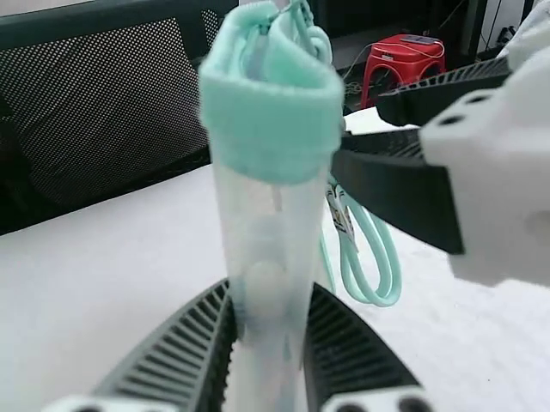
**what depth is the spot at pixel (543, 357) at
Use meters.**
Seen from the camera, the spot at pixel (543, 357) lies at a depth of 0.238 meters.

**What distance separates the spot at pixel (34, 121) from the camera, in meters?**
From where the picture was taken, the spot at pixel (34, 121) is about 0.485 meters away.

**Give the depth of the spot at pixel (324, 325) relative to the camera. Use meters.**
The spot at pixel (324, 325) sits 0.106 meters from the camera.

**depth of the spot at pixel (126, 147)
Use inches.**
Relative to the camera, the spot at pixel (126, 147) sits at a depth of 22.4 inches.

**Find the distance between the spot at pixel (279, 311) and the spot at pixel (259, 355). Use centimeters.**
Going straight from the spot at pixel (279, 311) to the spot at pixel (259, 355) covers 2.1 centimeters.

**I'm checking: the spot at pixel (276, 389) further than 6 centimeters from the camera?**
yes

